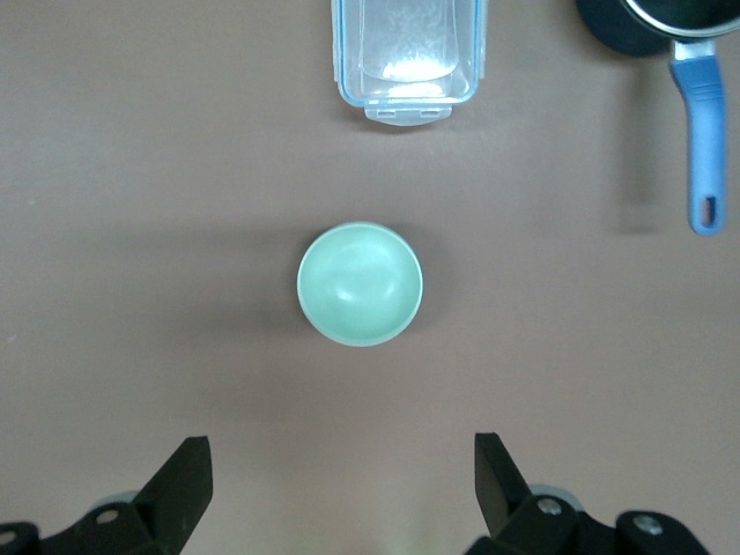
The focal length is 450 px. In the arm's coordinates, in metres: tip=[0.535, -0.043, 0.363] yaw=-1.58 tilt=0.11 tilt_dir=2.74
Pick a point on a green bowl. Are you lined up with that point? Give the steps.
Green bowl: at (360, 283)
Going straight down, the gripper lands at: (373, 264)
Error right in the picture ~ -0.016 m
Error up in the picture ~ -0.023 m
Picture right, in the arm's axes = (cos(yaw), sin(yaw)) = (cos(-1.58), sin(-1.58)) = (-0.009, -1.000)
Picture up, in the arm's axes = (-sin(yaw), cos(yaw)) = (1.000, -0.009)
Move = error right * picture right + error up * picture up = -0.016 * (-0.009, -1.000) + (-0.023) * (1.000, -0.009) = (-0.023, 0.016) m
New position = tip + move = (0.535, -0.043) + (-0.023, 0.016) = (0.512, -0.027) m
Distance to move = sqrt((-0.023)**2 + 0.016**2) = 0.028 m
Lined up (within 0.02 m)? 0.028 >= 0.02, so no
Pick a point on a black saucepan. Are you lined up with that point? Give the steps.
Black saucepan: at (665, 23)
Going straight down, the gripper lands at: (373, 264)
Error right in the picture ~ 0.261 m
Error up in the picture ~ 0.225 m
Picture right, in the arm's axes = (cos(yaw), sin(yaw)) = (cos(-1.58), sin(-1.58)) = (-0.009, -1.000)
Picture up, in the arm's axes = (-sin(yaw), cos(yaw)) = (1.000, -0.009)
Move = error right * picture right + error up * picture up = 0.261 * (-0.009, -1.000) + 0.225 * (1.000, -0.009) = (0.223, -0.263) m
New position = tip + move = (0.535, -0.043) + (0.223, -0.263) = (0.758, -0.306) m
Distance to move = sqrt(0.223**2 + (-0.263)**2) = 0.345 m
Lined up (within 0.02 m)? 0.345 >= 0.02, so no
